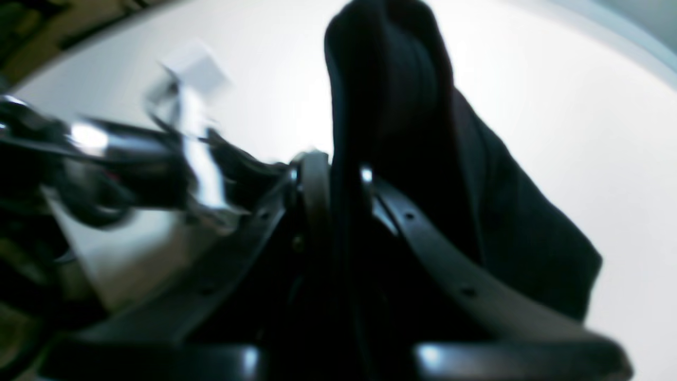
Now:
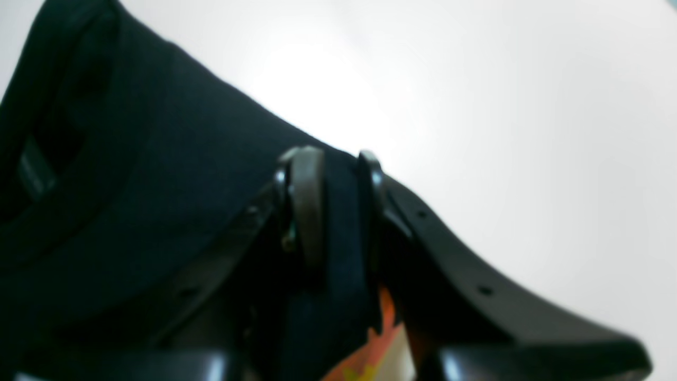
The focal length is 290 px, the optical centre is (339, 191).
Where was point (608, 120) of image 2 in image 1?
[662, 206]
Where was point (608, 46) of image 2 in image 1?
[656, 148]
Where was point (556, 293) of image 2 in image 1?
[634, 333]
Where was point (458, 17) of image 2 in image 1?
[535, 124]
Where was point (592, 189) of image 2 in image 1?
[655, 257]
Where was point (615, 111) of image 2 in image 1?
[667, 199]
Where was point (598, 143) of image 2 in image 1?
[656, 223]
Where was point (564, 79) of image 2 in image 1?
[623, 173]
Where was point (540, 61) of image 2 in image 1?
[602, 158]
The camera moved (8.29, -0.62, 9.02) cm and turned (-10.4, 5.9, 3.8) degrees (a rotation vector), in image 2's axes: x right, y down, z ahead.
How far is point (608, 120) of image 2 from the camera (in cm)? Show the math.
Match in image 1: (662, 206)
Lens distortion: too large to triangulate
Depth ~ 20.6 cm
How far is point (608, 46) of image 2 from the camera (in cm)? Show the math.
Match in image 1: (656, 148)
Lens distortion: too large to triangulate
Depth ~ 23.3 cm
